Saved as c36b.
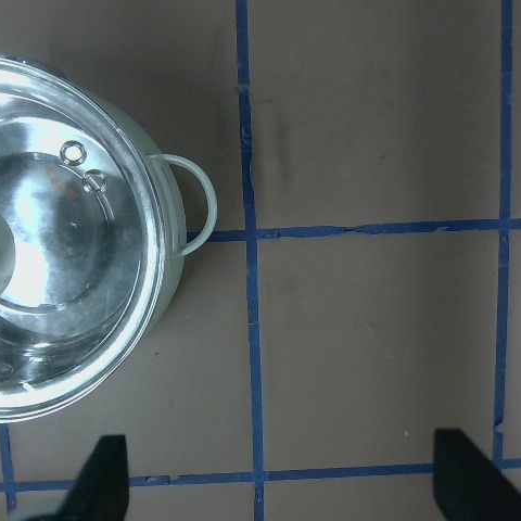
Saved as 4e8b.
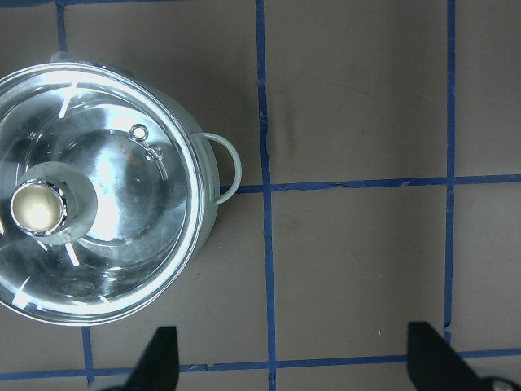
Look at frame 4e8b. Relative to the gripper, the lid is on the left.
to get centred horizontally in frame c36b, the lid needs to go right.
